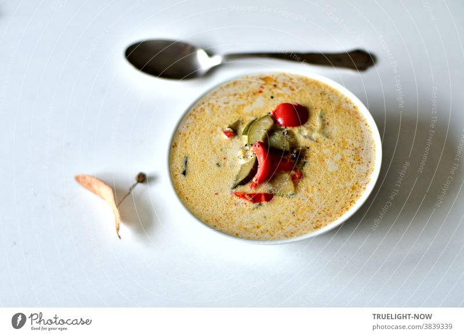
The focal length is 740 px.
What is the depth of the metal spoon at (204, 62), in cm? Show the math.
Edge pixels: (125, 59), (375, 59)
Real size across the view ≈ 18.8 cm
Size in the image = 375 - 125 = 250 px
Depth = focal length · real size / size in the image = 740 · 18.8 / 250 = 55.6 cm
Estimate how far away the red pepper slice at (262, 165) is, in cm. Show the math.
Edge pixels: (257, 141), (256, 188)
Real size across the view ≈ 3.1 cm
Size in the image = √((257 - 256)² + (188 - 141)²) = 47 px
Depth = focal length · real size / size in the image = 740 · 3.1 / 47 = 48.8 cm
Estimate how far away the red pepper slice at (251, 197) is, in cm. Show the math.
Edge pixels: (234, 194), (273, 196)
Real size across the view ≈ 2.7 cm
Size in the image = √((273 - 234)² + (196 - 194)²) = 39 px
Depth = focal length · real size / size in the image = 740 · 2.7 / 39 = 51.2 cm
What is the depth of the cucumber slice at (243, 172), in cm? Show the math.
Edge pixels: (255, 155), (232, 189)
Real size across the view ≈ 2.7 cm
Size in the image = √((255 - 232)² + (189 - 155)²) = 41 px
Depth = focal length · real size / size in the image = 740 · 2.7 / 41 = 48.7 cm
